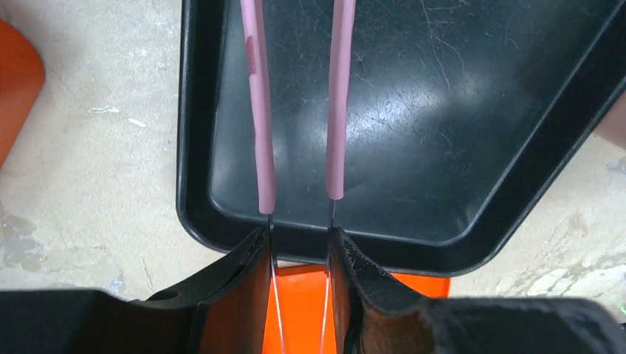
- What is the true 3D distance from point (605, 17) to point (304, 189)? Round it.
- ~0.21 meters
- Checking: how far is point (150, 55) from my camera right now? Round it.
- ~0.17 meters
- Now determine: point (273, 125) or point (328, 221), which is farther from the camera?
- point (328, 221)
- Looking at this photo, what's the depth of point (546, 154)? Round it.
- ~0.21 meters
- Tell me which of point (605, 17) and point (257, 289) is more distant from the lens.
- point (605, 17)
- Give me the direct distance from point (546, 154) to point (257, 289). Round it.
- ~0.21 meters
